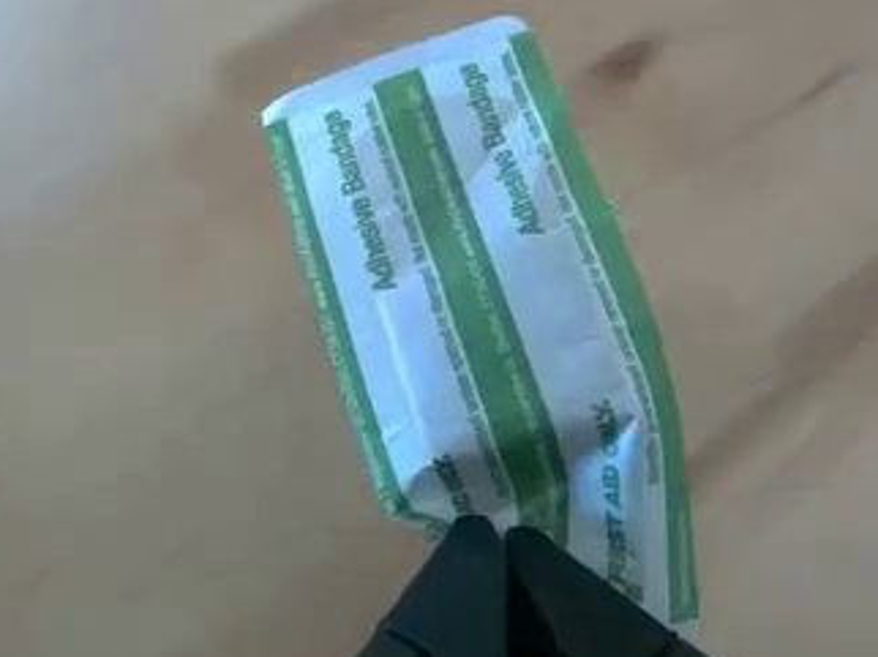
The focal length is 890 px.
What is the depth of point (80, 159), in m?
0.163
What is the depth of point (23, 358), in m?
0.150
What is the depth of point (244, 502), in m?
0.144
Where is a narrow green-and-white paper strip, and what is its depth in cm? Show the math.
Position in the image: (486, 317)
Edge pixels: (348, 402), (645, 301)
Apparent span = sqrt((645 - 348)^2 + (402 - 301)^2) = 314 px
Real span ≈ 4.0 cm
Distance from the camera = focal length * real span / apparent span = 890 * 4.0 / 314 = 11.3 cm
